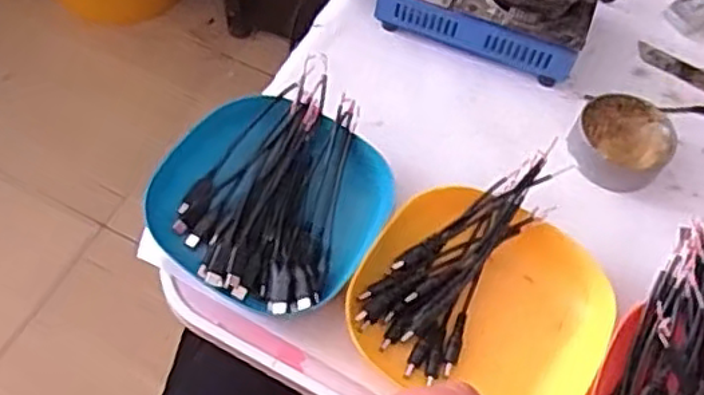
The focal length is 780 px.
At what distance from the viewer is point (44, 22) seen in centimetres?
119.6

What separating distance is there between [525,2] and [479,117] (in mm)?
88

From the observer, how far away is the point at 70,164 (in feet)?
4.032

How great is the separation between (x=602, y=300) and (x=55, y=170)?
3.192ft

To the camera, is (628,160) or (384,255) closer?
(384,255)

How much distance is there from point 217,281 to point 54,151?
2.813 feet

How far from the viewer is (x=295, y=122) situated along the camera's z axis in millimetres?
510

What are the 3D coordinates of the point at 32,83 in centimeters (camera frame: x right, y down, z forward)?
(-50.4, -17.9, 118.9)

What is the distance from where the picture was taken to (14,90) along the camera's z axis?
3.866 feet

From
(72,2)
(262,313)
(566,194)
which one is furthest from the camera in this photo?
(72,2)

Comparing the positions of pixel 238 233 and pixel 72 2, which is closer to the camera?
pixel 238 233

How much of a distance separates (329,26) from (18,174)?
0.790 meters

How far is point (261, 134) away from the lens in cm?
51.7

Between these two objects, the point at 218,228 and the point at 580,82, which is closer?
the point at 218,228

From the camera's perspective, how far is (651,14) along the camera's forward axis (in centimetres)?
63.7

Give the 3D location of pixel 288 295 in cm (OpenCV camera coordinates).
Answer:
(-3.8, 5.7, 45.8)

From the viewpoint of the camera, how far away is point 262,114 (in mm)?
517

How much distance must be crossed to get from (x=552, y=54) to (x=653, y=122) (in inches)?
3.27

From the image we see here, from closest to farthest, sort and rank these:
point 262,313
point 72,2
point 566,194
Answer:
point 262,313
point 566,194
point 72,2

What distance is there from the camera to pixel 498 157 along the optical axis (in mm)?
554

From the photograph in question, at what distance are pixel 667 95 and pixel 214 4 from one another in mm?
849

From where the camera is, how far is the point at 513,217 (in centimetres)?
49.1

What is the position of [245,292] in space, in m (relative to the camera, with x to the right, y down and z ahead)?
(-0.064, 0.057, 0.470)
